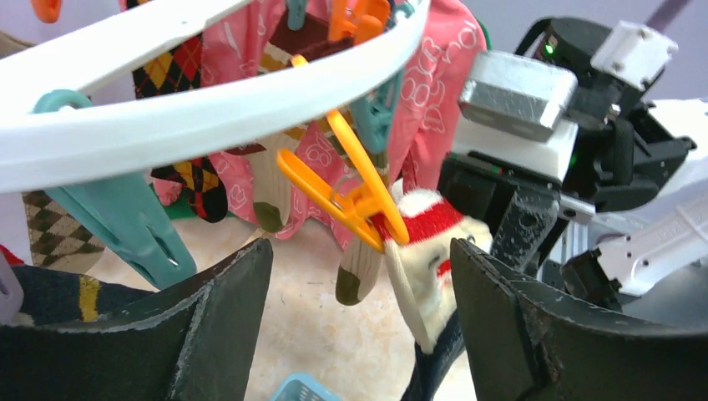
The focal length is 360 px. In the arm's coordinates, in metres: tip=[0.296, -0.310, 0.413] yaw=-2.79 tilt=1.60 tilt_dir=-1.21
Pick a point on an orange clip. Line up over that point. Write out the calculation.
Orange clip: at (352, 206)
Spot straight below the gripper: (359, 247)
Gap right in the image ≈ -0.005 m
Gap up in the image ≈ 0.003 m
Image right, in the arm's axes = (cos(yaw), sin(yaw)) = (cos(-2.79), sin(-2.79)) = (-0.939, -0.344)
Image up, in the arm's axes = (-sin(yaw), cos(yaw)) = (0.344, -0.939)
Move = gap right × image right + gap up × image up = -0.005 × (-0.939, -0.344) + 0.003 × (0.344, -0.939) = (0.006, -0.001) m
Goal = tip + move = (0.296, -0.310) + (0.006, -0.001) = (0.302, -0.311) m
Length of the move = √(0.006² + (-0.001)²) = 0.006 m
Lined up before the move (within 0.02 m)? 0.006 < 0.02, so yes
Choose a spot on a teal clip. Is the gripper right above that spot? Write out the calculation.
Teal clip: at (113, 205)
Spot straight below the gripper: (359, 247)
Gap right in the image ≈ -0.073 m
Gap up in the image ≈ -0.021 m (measured in the arm's xy plane; from this camera angle, the point appears above the landing spot)
Image right, in the arm's axes = (cos(yaw), sin(yaw)) = (cos(-2.79), sin(-2.79)) = (-0.939, -0.344)
Image up, in the arm's axes = (-sin(yaw), cos(yaw)) = (0.344, -0.939)
Move = gap right × image right + gap up × image up = -0.073 × (-0.939, -0.344) + (-0.021) × (0.344, -0.939) = (0.061, 0.045) m
Goal = tip + move = (0.296, -0.310) + (0.061, 0.045) = (0.357, -0.265) m
Length of the move = √(0.061² + 0.045²) = 0.076 m
Lined up (within 0.02 m)? 0.076 ≥ 0.02, so no
